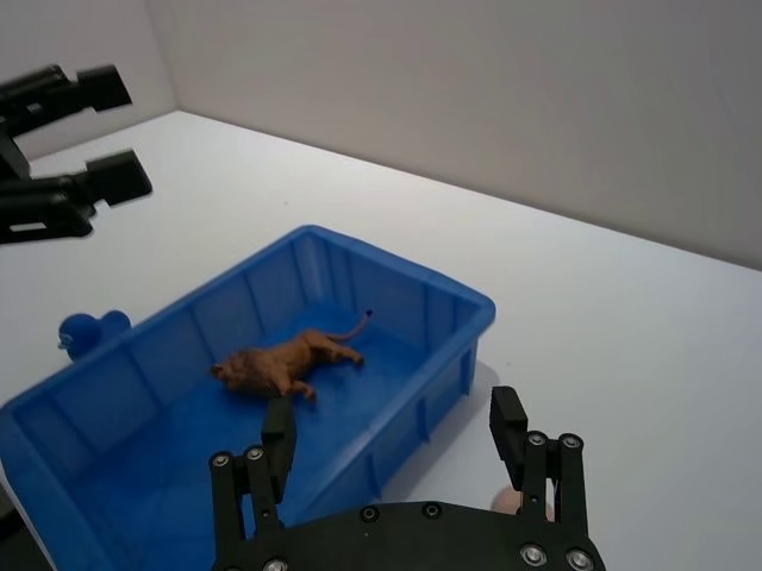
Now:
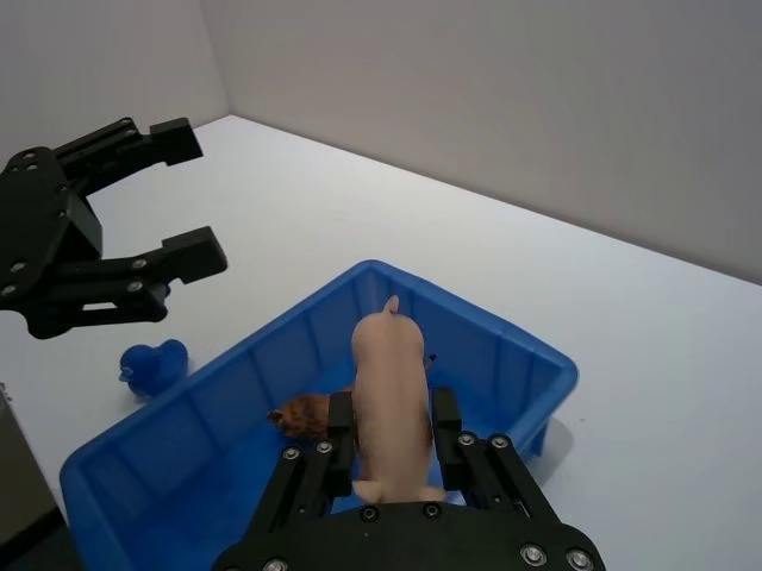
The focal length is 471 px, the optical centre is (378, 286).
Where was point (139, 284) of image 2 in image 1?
[63, 197]
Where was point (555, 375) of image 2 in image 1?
[474, 311]
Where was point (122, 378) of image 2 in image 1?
[61, 346]
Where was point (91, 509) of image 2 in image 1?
[25, 450]
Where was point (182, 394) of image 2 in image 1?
[120, 346]
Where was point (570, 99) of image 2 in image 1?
[495, 79]
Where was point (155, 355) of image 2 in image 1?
[97, 324]
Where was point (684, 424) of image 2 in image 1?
[597, 361]
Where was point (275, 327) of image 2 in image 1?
[214, 285]
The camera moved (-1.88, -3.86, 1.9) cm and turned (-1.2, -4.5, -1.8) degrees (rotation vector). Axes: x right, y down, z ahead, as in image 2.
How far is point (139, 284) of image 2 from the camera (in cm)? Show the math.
Same point in image 1: (63, 197)
Lens distortion: small
Without the rotation = (63, 197) rotated by (1.2, 4.5, 1.8) degrees = (116, 182)
Parallax in y = 182 − 284 = -102 px
Pixels from centre = 182 − 286 = -104 px
Depth = (focal length × move down − pixels from centre × move ahead) / parallax = (471 × (-3.86) − (-104) × 1.9) / (-102) = (-1818.06 − (-197.6)) / (-102) = -1620.46 / (-102) = 15.9 cm
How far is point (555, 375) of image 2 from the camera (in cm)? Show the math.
Same point in image 1: (474, 311)
Lens distortion: small
Without the rotation = (474, 311) rotated by (1.2, 4.5, 1.8) degrees = (512, 305)
Parallax in y = 305 − 375 = -70 px
Pixels from centre = 305 − 286 = 19 px
Depth = (focal length × move down − pixels from centre × move ahead) / parallax = (471 × (-3.86) − 19 × 1.9) / (-70) = (-1818.06 − 36.1) / (-70) = -1854.16 / (-70) = 26.5 cm
